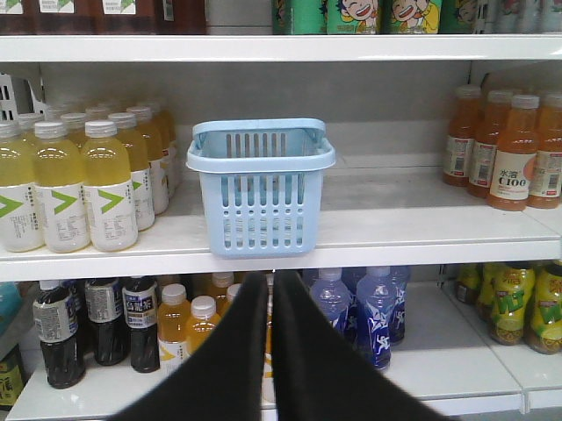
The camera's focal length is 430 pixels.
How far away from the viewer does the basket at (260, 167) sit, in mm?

Estimated at 541 mm.

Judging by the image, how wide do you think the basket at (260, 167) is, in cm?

Around 15.7 cm, I'd say.

